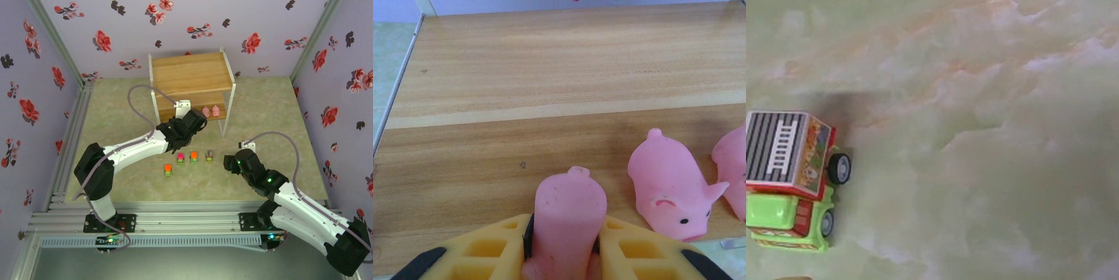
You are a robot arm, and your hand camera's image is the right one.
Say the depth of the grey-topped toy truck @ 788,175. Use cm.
Approx. 19.4 cm.
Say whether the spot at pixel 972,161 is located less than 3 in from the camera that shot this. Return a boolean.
False
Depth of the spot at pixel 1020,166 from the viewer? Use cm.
Approx. 20.9 cm.
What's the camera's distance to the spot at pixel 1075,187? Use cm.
Approx. 20.0 cm.
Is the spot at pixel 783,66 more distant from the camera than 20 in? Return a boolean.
False
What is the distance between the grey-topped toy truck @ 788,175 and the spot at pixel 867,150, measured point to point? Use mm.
Approx. 43 mm.
